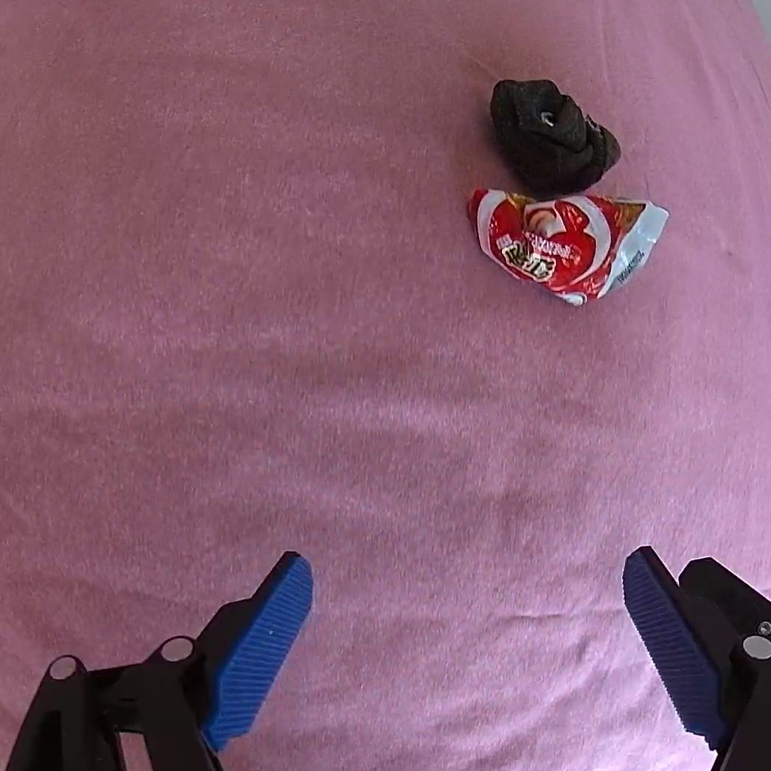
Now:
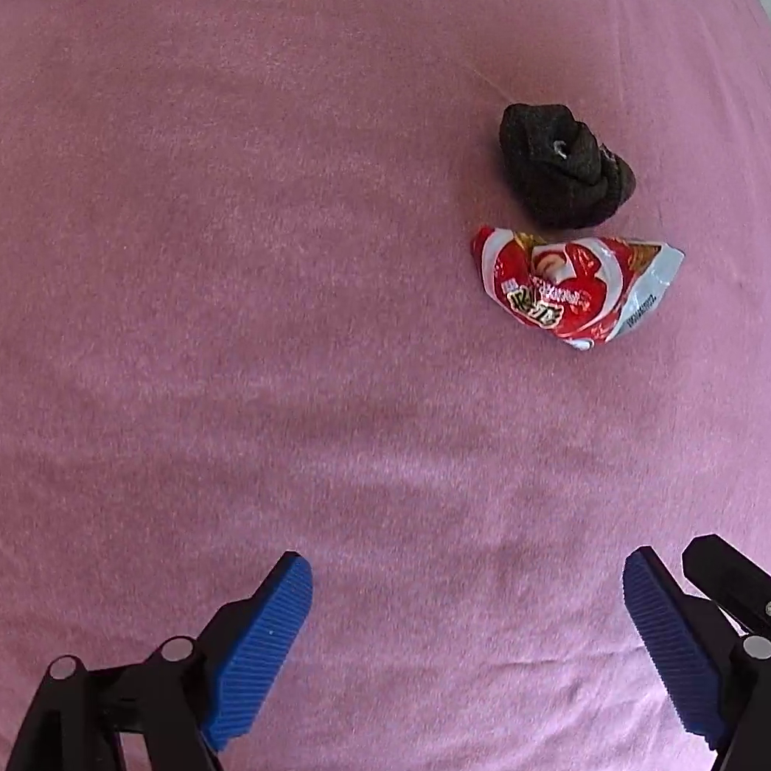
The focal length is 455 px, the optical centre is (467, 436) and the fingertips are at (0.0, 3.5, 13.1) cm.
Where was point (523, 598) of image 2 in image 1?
[528, 547]
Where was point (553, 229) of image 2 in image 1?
[543, 193]
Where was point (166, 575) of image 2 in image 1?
[175, 522]
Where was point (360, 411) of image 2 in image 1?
[366, 360]
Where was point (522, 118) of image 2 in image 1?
[510, 92]
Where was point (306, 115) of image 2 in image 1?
[310, 94]
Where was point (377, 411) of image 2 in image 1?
[382, 360]
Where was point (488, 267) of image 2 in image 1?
[483, 226]
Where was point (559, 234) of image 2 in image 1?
[549, 196]
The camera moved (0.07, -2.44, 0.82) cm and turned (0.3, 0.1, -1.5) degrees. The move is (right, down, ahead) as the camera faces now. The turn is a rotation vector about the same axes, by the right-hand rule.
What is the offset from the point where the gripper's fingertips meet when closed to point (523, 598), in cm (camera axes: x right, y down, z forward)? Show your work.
In image 1: (528, 547)
Lens distortion: too large to triangulate
Estimated depth ≈ 23.4 cm
Right of the camera ≈ 3.0 cm
Down from the camera ≈ 8.7 cm
From the fingertips = (right, down, depth) - fingertips = (3.0, 8.7, 23.4) - (0.0, 3.5, 13.1) = (3.0, 5.2, 10.3) cm
Would closing now pinch that exact spot? no
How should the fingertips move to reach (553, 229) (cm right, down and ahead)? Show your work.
In image 1: (543, 193)
Lens distortion: too large to triangulate
Estimated depth ≈ 23.2 cm
Right of the camera ≈ 4.8 cm
Down from the camera ≈ -11.6 cm
From the fingertips = (right, down, depth) - fingertips = (4.8, -11.6, 23.2) - (0.0, 3.5, 13.1) = (4.8, -15.1, 10.1) cm
Would closing now pinch that exact spot? no
